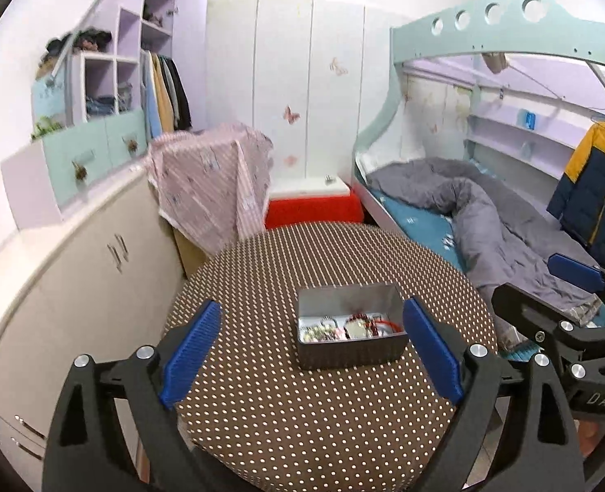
Can you tell me which is farther away, point 142,274 or point 519,144?
point 519,144
Which is nearer in depth, point 484,109 or point 427,203?
point 427,203
Of point 309,173 and point 248,262, is the latter farther from the camera?
no
